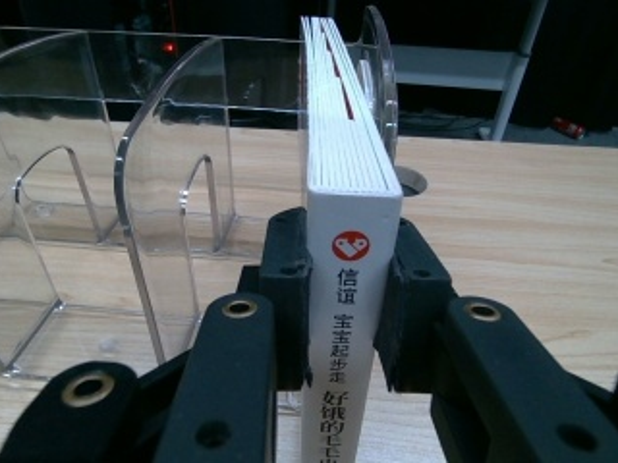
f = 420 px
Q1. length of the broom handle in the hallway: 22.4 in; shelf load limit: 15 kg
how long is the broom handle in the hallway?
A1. the broom handle is 22.4 in long.

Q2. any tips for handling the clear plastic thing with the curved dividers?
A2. grip it gently, avoid scratching it

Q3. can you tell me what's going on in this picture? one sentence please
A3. a black two-fingered gripper is holding a white book with chinese text on its spine, next to a clear plastic rack on a light wood table.

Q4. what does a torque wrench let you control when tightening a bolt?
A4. how much torque you apply

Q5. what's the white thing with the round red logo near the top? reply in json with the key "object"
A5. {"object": "book"}

Q6. For this image, determine the depth of the white book at pixel (350, 182). (in centimetres) Format: JSON
A6. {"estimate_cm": 7.9}

